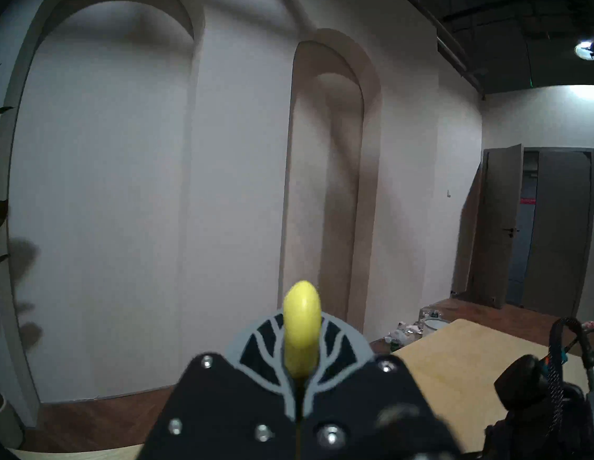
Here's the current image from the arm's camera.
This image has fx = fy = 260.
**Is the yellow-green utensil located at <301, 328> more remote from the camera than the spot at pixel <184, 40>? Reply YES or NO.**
NO

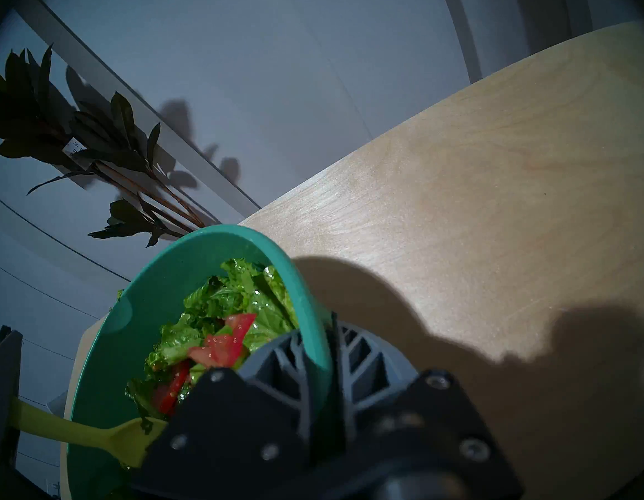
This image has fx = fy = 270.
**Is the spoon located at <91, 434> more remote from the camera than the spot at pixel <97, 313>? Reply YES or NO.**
NO

